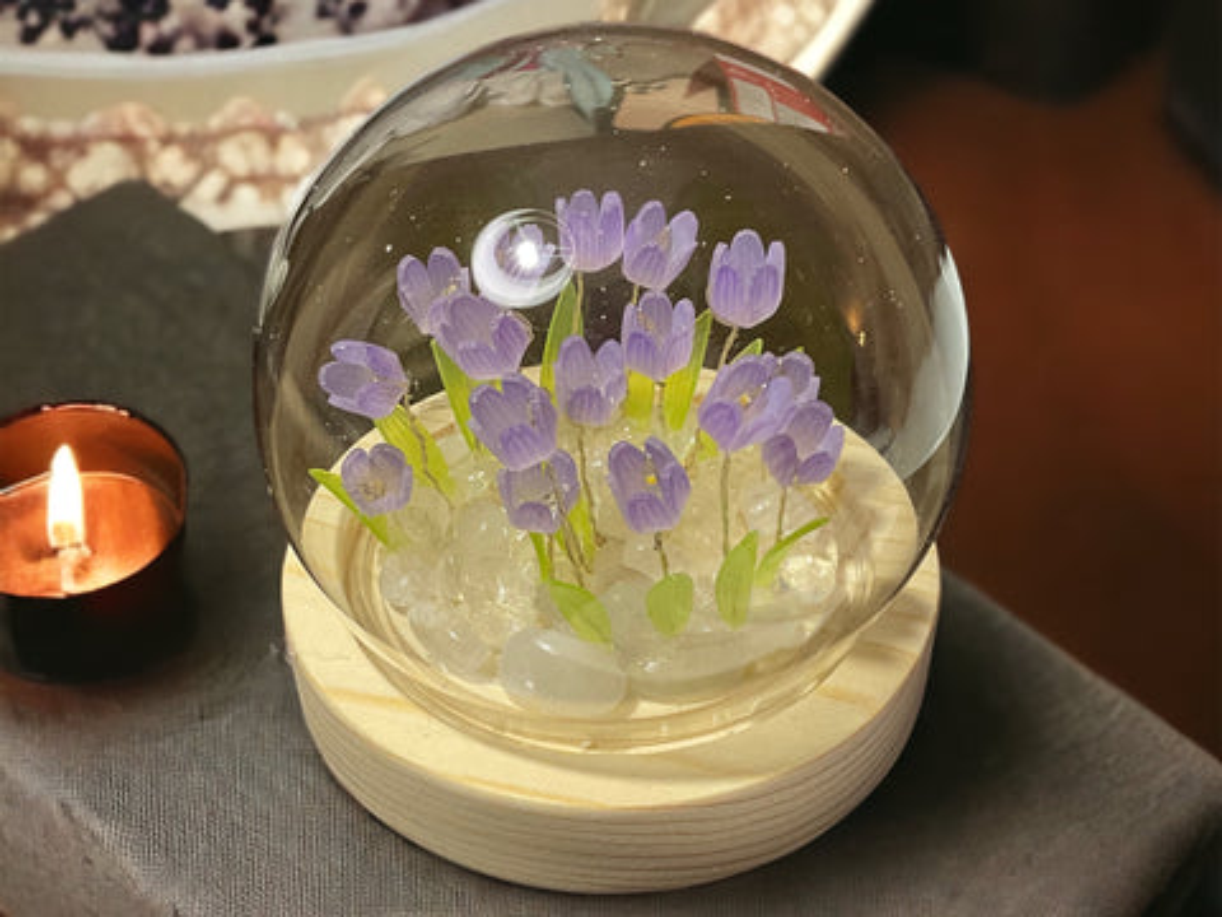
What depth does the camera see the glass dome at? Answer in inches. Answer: 16.4 inches
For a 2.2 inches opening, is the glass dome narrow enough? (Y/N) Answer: N
